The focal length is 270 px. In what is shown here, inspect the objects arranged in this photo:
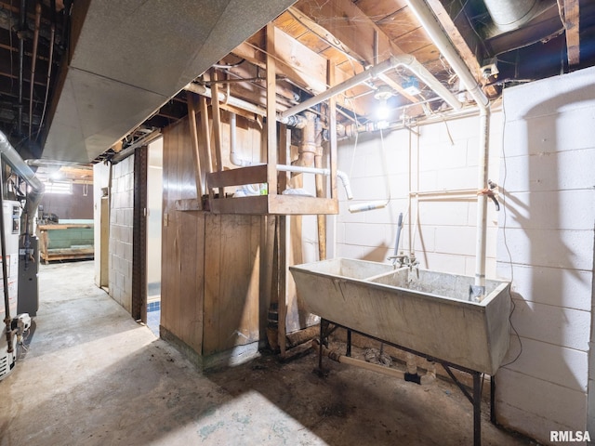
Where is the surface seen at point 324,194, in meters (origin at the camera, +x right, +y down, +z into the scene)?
(0.31, -0.33, 3.14)

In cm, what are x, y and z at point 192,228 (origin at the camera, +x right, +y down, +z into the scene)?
(-96, 5, 251)

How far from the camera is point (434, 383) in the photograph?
2219 millimetres

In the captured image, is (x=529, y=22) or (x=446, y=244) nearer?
(x=529, y=22)

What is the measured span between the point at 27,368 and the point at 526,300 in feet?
12.9

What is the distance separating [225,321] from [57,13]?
7.54 feet

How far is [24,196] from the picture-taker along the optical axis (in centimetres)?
354

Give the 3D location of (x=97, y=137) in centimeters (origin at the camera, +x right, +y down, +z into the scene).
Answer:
(-164, -70, 225)

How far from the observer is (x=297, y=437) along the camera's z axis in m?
1.67

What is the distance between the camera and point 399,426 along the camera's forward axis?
177cm

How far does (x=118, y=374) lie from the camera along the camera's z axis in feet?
7.61

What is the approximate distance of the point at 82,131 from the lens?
211cm

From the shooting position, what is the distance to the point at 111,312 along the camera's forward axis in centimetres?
374

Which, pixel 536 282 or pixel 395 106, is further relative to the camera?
pixel 395 106

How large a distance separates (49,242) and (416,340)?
9314 millimetres

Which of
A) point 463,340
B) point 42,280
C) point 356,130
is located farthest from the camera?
point 42,280

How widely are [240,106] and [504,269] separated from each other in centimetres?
226

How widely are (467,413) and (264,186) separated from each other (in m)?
2.26

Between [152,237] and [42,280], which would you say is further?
[42,280]

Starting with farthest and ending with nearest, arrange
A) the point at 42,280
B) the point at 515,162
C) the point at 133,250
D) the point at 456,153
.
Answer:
1. the point at 42,280
2. the point at 133,250
3. the point at 456,153
4. the point at 515,162

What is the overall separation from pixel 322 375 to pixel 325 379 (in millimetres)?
46

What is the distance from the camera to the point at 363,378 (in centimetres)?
229

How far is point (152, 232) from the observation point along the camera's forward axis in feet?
13.4
